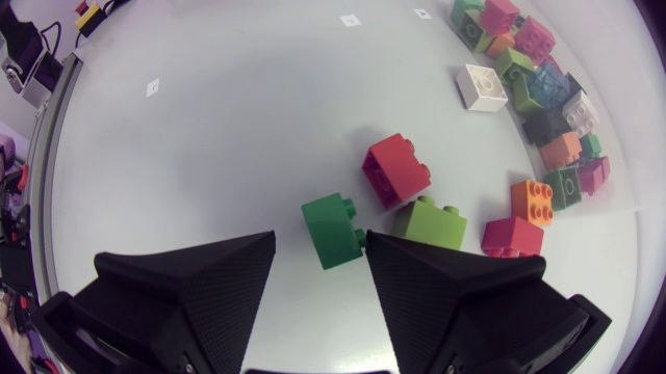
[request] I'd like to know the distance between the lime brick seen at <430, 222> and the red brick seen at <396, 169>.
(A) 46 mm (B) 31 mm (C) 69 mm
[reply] (B)
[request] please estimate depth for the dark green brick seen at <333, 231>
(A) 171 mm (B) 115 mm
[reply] (B)
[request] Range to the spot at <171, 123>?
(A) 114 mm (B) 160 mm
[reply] (B)
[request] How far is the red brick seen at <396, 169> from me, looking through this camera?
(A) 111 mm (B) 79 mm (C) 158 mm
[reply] (A)
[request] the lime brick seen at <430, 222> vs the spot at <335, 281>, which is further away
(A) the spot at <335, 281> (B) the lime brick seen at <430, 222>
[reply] (A)
